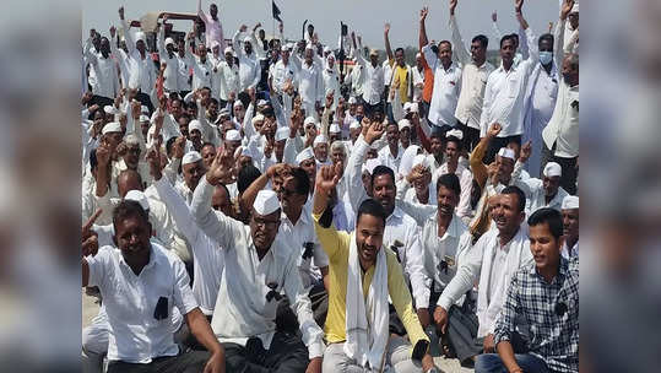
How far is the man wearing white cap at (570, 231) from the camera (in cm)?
397.9
